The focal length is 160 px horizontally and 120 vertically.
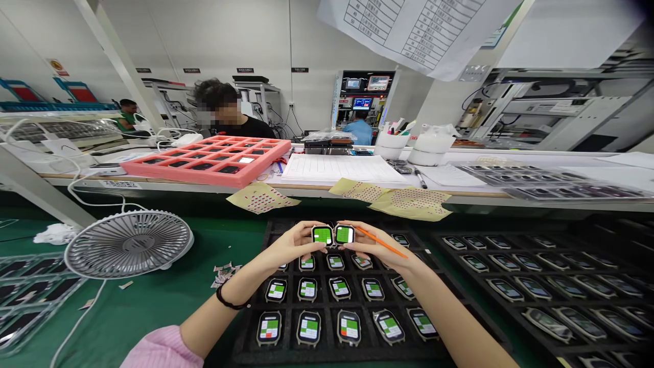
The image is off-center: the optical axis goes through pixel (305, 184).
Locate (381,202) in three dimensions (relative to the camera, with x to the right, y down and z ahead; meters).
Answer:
(0.184, 0.057, 0.396)

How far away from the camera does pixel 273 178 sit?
1.283ft

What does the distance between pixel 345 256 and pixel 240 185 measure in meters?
0.343

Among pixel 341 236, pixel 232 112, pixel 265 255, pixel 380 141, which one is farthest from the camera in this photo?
pixel 232 112

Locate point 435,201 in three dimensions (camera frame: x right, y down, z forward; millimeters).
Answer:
(304, 51, 382)

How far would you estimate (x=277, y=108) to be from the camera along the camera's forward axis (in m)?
2.882

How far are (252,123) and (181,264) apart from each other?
3.499 feet

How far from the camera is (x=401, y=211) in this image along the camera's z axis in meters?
0.414

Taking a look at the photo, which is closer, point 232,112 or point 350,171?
point 350,171

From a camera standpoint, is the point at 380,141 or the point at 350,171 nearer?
the point at 350,171

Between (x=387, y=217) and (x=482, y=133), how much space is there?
4.473ft

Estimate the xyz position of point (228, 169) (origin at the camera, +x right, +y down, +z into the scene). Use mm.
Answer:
(-180, -48, 376)

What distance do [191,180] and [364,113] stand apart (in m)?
2.515

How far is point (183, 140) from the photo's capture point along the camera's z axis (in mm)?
618

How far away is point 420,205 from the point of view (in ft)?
1.283

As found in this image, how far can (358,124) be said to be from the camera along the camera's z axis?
226.1 cm

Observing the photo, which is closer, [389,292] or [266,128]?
[389,292]

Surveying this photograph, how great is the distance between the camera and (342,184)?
0.350 metres

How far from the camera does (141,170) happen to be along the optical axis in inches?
14.77

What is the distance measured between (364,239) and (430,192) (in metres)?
0.210

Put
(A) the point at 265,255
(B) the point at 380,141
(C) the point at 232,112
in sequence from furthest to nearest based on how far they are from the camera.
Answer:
(C) the point at 232,112 > (B) the point at 380,141 > (A) the point at 265,255

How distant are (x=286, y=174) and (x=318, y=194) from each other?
0.103 m

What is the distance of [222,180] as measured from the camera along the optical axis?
1.121 feet
